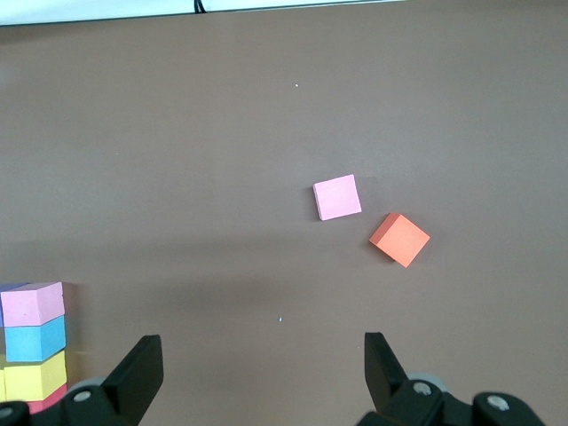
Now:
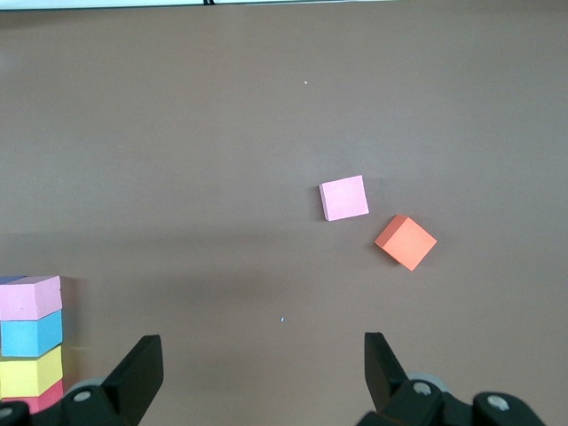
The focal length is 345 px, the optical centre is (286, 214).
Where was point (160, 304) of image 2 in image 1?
[160, 307]
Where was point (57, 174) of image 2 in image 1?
[56, 182]
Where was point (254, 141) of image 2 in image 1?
[247, 144]
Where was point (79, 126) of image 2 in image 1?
[77, 135]
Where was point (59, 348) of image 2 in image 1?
[62, 353]
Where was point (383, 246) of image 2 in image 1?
[377, 243]
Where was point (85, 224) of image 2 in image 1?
[85, 230]
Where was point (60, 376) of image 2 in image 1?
[64, 381]
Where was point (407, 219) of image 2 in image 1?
[400, 217]
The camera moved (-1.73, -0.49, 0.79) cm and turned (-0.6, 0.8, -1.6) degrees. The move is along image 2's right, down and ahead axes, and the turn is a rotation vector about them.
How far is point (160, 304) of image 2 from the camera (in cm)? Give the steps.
In image 1: (160, 307)
Lens distortion: small
Corrected for the turn = (160, 307) rotated by (0.6, -0.8, 1.6) degrees = (152, 300)
Shift in x = 152 - 160 = -8 px, too small to triangulate
Depth by eye ~ 60.8 cm
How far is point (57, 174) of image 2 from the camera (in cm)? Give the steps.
In image 1: (56, 182)
Lens distortion: small
Corrected for the turn = (56, 182) rotated by (0.6, -0.8, 1.6) degrees = (50, 171)
Shift in x = 50 - 57 = -7 px, too small to triangulate
Depth by eye ~ 60.2 cm
